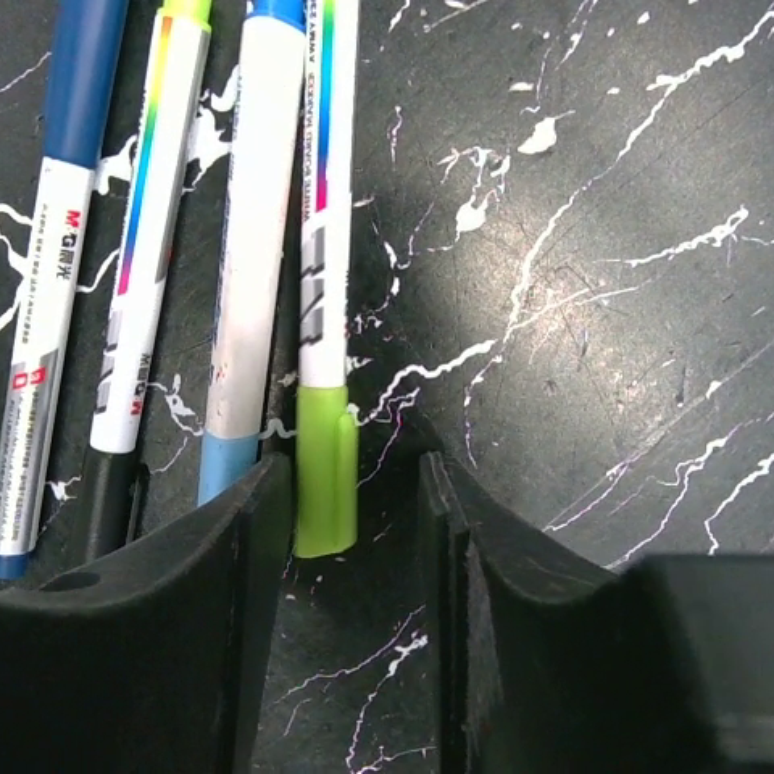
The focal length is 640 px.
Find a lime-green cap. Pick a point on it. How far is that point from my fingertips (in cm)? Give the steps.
Where the fingertips would meet: pixel (353, 464), depth ≈ 14.9 cm
Lime-green cap: pixel (328, 431), depth ≈ 14.2 cm
Forward = object depth − fingertip depth = 14.2 − 14.9 = -0.7 cm
Right of the fingertips ≈ -0.5 cm
Down from the fingertips ≈ -0.8 cm
Straight-line distance = √(forward² + right² + down²) = √((-0.7)² + (-0.5)² + (-0.8)²) = 1.2 cm
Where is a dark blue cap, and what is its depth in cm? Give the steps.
Location: (87, 39)
Edges: (50, 73), (112, 85)
Apparent span = √((112 − 50)² + (85 − 73)²) = 63 px
True span ≈ 1.2 cm
Distance from the camera = focal length × true span / apparent span = 640 × 1.2 / 63 = 12.2 cm
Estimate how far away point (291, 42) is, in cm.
12.6
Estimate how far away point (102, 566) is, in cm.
8.0
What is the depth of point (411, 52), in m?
0.132
